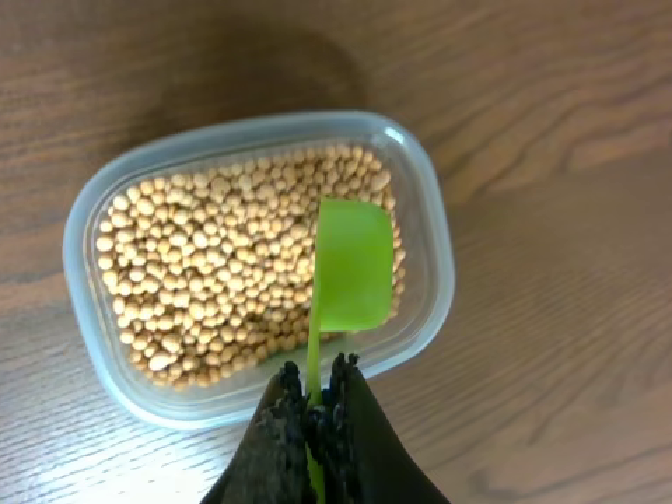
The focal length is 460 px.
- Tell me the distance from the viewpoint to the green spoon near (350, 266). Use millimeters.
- 127 mm.
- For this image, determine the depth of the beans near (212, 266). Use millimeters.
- 196 mm.
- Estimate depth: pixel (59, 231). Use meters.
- 0.222 m.
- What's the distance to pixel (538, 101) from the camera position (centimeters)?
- 31.9 cm.
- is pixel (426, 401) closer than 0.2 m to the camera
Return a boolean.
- False
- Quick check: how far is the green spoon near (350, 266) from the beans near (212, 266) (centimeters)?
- 9.0 cm.
